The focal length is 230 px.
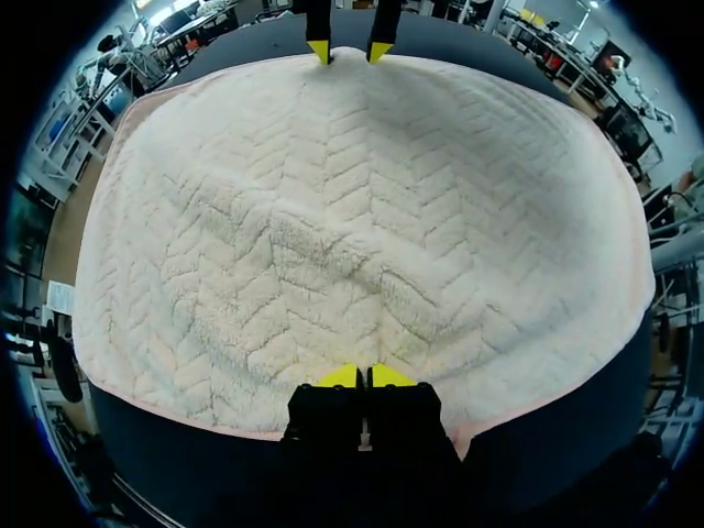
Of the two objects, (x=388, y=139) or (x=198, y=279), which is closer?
(x=198, y=279)

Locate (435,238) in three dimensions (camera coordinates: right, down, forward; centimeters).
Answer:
(3.8, -1.7, 11.4)

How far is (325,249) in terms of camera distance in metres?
0.110

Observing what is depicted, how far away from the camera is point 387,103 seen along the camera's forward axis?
13.5 centimetres

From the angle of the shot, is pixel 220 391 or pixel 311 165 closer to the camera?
pixel 220 391

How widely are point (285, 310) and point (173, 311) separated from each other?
0.071 metres

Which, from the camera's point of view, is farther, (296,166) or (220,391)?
(296,166)

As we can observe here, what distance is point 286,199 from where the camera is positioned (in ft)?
0.378

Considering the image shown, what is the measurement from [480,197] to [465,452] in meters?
0.149

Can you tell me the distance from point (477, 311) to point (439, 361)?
31 mm

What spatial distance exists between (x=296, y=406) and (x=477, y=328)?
91 millimetres

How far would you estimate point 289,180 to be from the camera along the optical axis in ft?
0.387

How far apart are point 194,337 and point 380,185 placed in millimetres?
130

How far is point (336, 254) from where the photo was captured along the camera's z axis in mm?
109

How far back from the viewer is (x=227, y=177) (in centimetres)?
11.8

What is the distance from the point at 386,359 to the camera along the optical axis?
0.102 metres

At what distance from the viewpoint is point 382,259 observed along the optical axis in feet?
0.359

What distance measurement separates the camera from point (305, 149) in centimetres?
12.4

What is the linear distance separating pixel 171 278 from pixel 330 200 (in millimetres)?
105

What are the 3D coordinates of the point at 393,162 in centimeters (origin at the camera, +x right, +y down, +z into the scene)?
(1.9, -6.4, 12.3)

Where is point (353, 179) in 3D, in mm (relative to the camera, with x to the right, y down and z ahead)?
(-4, -50, 120)
